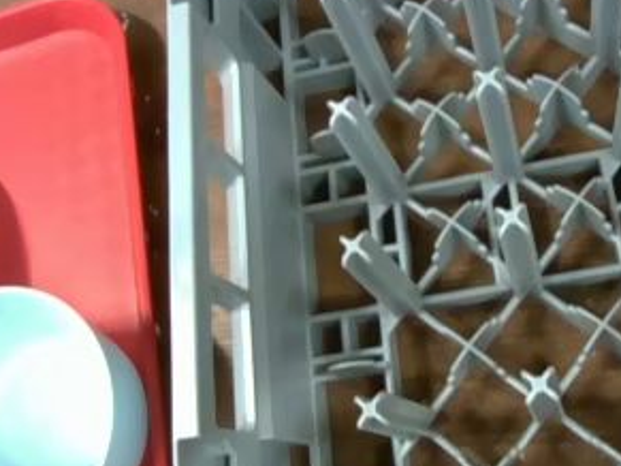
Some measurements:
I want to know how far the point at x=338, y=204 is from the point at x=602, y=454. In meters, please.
0.158

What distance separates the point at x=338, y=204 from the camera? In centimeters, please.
32.2

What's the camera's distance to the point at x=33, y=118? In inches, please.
16.7

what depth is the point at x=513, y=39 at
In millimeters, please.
320

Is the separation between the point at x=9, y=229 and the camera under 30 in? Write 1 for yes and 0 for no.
1

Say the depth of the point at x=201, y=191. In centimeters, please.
25.3

